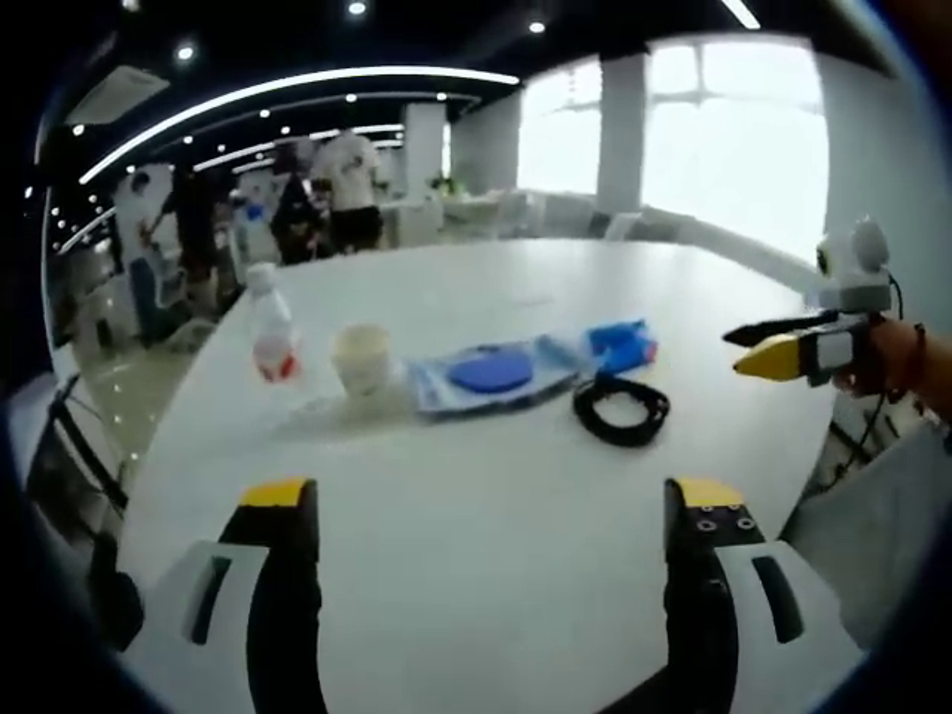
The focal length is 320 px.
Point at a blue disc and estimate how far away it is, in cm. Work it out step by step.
Position in the image: (494, 371)
Edge pixels: (448, 371), (531, 371)
Span in the image = 531 - 448 = 83 px
True span ~ 10.3 cm
Depth = focal length * true span / span in the image = 320 * 10.3 / 83 = 39.7 cm
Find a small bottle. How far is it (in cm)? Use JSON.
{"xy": [275, 338], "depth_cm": 25.1}
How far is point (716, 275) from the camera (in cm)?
101.6
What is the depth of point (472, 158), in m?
5.337
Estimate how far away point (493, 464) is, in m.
0.278
